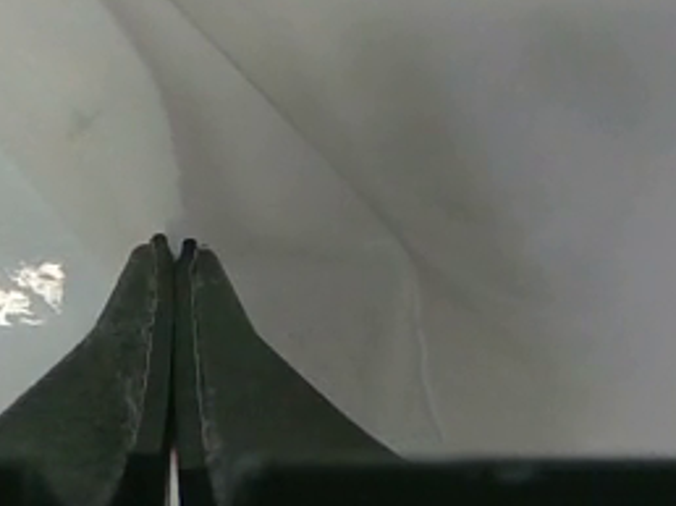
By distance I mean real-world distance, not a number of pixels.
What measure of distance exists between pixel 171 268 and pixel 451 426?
0.064 metres

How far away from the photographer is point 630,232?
0.172 metres

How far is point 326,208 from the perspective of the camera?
0.168 m

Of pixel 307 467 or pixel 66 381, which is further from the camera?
pixel 66 381

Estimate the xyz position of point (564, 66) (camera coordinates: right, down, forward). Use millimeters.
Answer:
(35, -29, 164)

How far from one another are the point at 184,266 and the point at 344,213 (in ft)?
0.125

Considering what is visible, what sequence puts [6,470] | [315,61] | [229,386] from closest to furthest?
[6,470] < [229,386] < [315,61]

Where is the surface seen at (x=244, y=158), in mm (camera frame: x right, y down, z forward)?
(-15, -15, 165)

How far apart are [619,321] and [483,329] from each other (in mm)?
22

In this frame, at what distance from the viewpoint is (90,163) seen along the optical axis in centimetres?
16.4

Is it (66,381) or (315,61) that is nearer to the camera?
(66,381)

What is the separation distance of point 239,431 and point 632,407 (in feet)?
0.364

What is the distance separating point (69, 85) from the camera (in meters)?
0.160

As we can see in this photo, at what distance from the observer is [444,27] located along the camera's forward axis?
160 millimetres

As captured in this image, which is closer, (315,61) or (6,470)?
(6,470)

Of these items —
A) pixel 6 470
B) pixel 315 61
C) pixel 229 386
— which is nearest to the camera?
pixel 6 470

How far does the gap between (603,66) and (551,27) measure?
0.010m

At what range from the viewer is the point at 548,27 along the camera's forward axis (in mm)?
162

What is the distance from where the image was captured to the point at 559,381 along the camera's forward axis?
0.179 meters

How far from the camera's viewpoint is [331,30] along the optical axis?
0.159 metres

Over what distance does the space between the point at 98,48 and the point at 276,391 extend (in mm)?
84

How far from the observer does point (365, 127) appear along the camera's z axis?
0.539 ft

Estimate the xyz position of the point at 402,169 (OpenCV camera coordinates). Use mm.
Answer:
(10, -14, 167)
